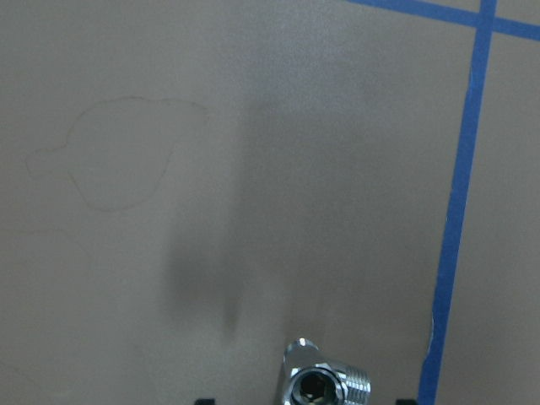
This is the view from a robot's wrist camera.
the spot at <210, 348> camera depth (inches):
8.6
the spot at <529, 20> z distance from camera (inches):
9.6
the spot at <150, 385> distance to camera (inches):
8.4
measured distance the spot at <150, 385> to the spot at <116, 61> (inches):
7.5
